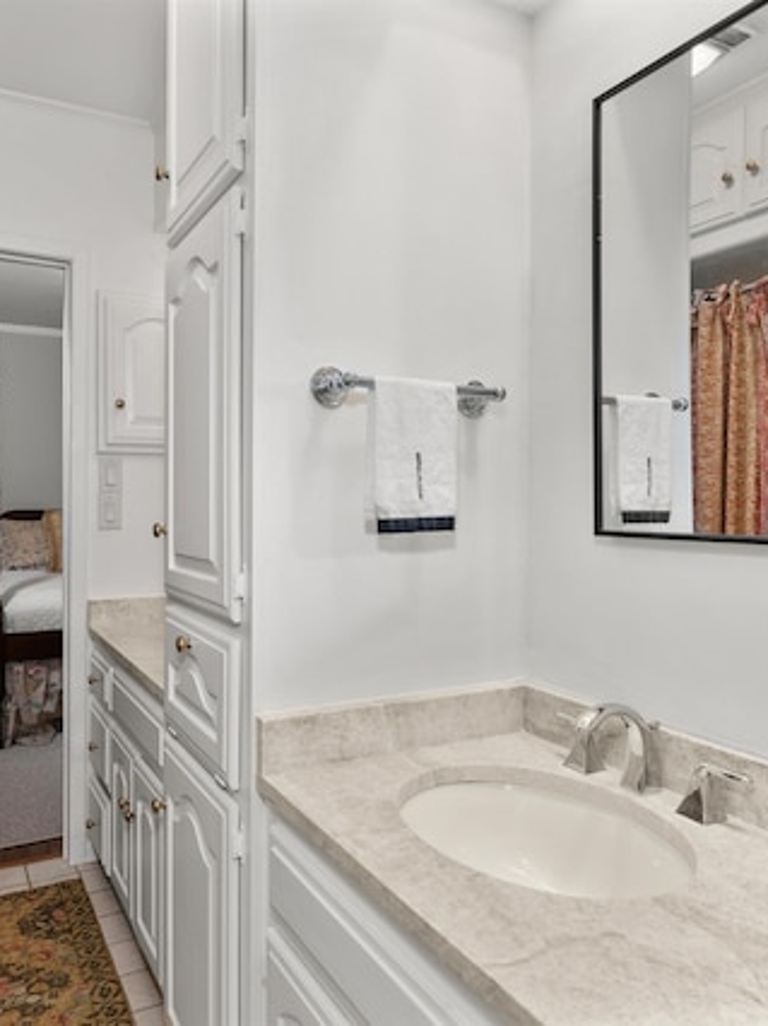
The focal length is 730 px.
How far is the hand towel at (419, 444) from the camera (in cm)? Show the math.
Opposite edges: (413, 378), (413, 531)
Physical size ~ 26.6 cm
Size in the image = 531 - 378 = 153 px
Depth = focal length * physical size / size in the image = 730 * 26.6 / 153 = 126.9 cm
